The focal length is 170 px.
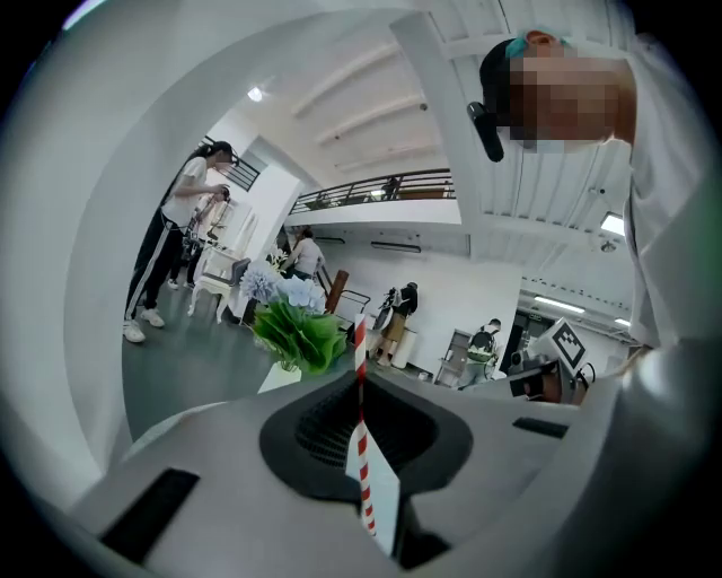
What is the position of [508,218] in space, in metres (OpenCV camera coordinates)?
(1.961, -0.944, 1.754)

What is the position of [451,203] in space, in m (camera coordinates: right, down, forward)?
(1.348, -1.267, 2.194)

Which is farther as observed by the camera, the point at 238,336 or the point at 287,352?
the point at 238,336

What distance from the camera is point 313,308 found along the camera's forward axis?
0.261m

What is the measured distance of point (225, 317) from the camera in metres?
1.820

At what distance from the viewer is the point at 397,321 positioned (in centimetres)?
295.4

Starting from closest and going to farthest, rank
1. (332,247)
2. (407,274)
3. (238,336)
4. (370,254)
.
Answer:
(238,336) < (407,274) < (370,254) < (332,247)

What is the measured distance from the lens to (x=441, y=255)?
3.323 meters

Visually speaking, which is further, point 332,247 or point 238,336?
point 332,247

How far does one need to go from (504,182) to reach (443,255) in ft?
6.529

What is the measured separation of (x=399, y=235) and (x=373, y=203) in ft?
2.913

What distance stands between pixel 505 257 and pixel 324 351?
3.627 metres

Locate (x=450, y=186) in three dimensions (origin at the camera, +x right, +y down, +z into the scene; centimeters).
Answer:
(161.9, -184.5, 259.1)

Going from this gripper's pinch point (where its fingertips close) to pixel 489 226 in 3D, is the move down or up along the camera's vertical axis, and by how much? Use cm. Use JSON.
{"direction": "up", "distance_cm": 90.0}

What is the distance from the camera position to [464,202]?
173.2cm

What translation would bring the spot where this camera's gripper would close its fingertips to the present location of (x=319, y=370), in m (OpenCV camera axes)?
(-0.060, 0.051, 0.093)

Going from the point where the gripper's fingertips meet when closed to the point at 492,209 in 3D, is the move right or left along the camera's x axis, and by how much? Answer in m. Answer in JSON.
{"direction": "right", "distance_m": 1.743}

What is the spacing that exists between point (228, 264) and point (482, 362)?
141.13 inches

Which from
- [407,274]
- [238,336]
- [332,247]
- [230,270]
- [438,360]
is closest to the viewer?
[238,336]

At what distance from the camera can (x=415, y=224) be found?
254.9 centimetres

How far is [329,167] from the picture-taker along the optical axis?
5973mm

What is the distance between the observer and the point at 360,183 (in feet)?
12.432

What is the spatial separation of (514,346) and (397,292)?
13.752ft

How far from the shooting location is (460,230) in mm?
2217

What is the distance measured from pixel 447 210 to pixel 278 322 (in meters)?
2.719

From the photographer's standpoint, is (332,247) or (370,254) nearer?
(370,254)

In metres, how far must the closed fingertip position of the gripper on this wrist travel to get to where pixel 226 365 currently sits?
1.530
